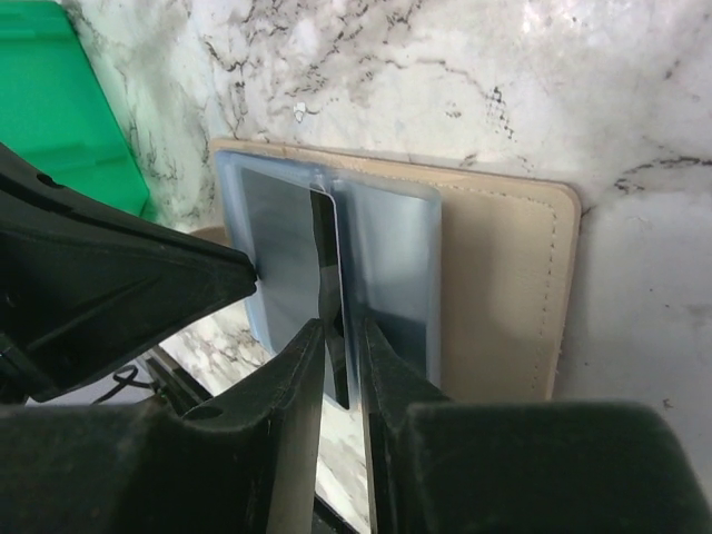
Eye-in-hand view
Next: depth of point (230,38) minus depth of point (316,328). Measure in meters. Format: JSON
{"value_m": 0.025}
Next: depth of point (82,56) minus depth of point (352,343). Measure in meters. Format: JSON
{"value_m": 0.139}
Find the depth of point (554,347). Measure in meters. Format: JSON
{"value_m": 0.100}
